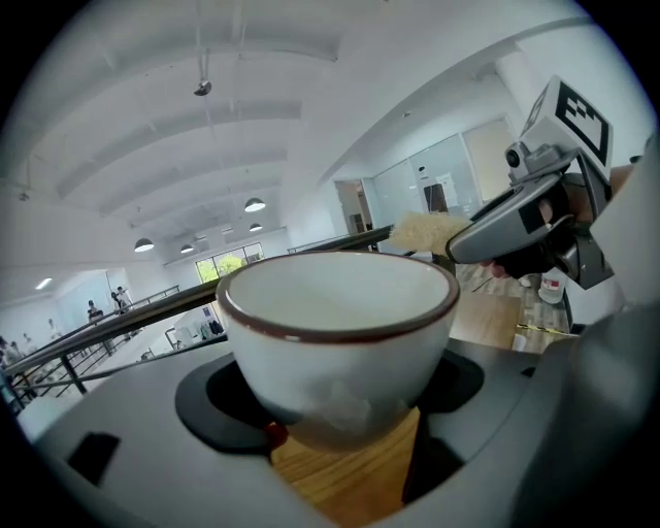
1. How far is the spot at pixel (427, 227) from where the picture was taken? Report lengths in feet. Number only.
0.4
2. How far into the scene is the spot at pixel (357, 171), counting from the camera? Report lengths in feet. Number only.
12.1
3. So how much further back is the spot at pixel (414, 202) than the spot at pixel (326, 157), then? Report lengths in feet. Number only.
3.5
